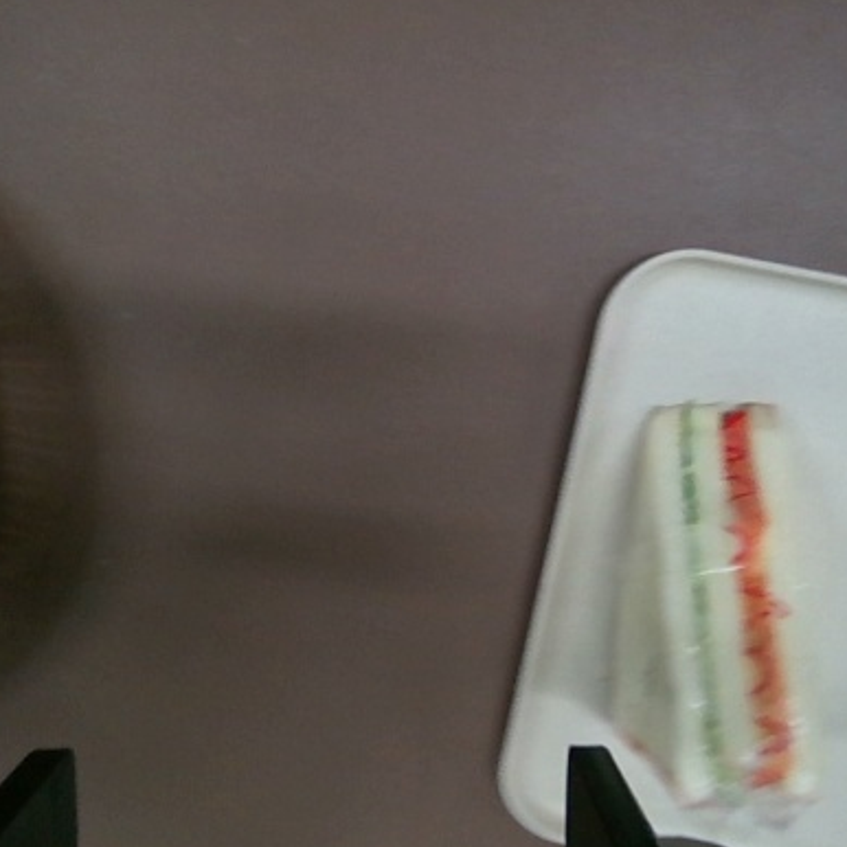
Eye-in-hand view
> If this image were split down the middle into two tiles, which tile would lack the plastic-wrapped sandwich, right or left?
Left.
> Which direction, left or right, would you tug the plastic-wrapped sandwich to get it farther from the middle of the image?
Right.
